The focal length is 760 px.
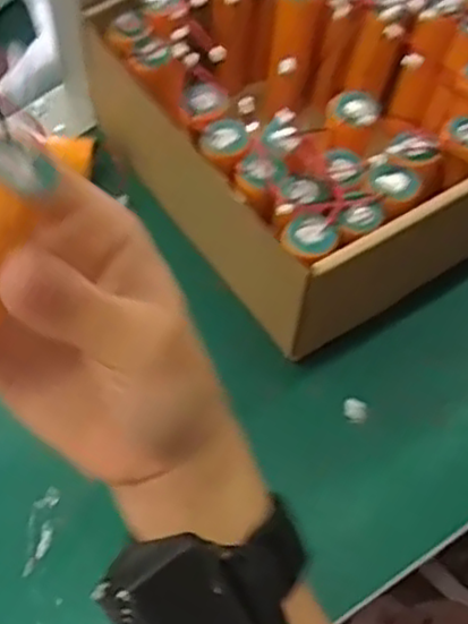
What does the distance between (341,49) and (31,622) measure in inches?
12.87

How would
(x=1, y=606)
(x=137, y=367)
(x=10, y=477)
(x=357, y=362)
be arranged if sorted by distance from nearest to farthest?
(x=137, y=367) → (x=1, y=606) → (x=10, y=477) → (x=357, y=362)

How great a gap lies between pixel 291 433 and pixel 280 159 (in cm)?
12.3

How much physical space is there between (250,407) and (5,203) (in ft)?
0.683

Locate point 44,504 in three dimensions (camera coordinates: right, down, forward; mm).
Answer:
(-88, 89, 338)

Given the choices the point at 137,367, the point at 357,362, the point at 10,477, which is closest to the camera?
the point at 137,367

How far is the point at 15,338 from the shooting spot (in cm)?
22.5

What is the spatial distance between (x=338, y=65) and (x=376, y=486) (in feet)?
0.739

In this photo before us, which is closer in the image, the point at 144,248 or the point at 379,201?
the point at 144,248

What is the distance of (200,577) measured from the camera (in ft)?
0.687

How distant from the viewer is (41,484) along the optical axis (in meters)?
0.342

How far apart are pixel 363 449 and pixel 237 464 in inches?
4.96

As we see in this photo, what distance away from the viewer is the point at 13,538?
32.7cm

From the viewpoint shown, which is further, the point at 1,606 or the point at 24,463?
the point at 24,463

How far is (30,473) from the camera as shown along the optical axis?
1.128ft

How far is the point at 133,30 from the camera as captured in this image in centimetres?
39.7

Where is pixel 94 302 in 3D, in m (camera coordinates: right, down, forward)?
(-0.037, -0.002, 0.200)

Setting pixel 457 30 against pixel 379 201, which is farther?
pixel 457 30

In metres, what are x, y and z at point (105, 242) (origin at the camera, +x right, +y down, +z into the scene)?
(-0.038, -0.019, 0.226)

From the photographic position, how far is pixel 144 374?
216 mm

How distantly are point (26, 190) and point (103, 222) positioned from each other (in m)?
0.046

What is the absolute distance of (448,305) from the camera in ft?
1.330

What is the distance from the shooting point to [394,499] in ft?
1.136
